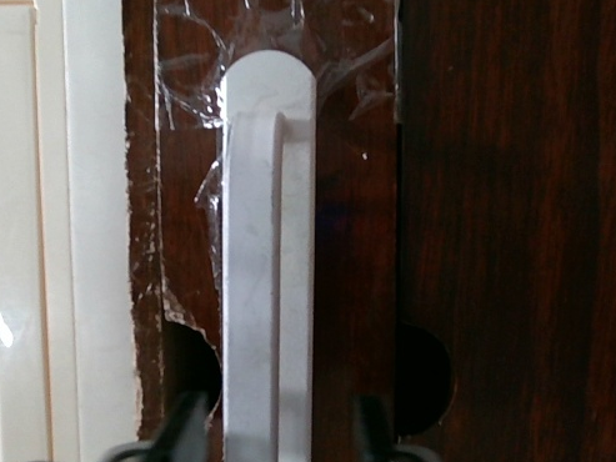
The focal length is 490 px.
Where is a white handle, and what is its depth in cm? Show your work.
Position in the image: (270, 86)
Endpoints: (223, 290), (311, 290)
Apparent size = 311 - 223 = 88 px
Actual size ≈ 2.8 cm
Distance from the camera = focal length × actual size / apparent size = 490 × 2.8 / 88 = 15.6 cm
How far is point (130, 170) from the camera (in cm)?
17.2
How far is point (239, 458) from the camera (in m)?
0.149
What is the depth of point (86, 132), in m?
0.188
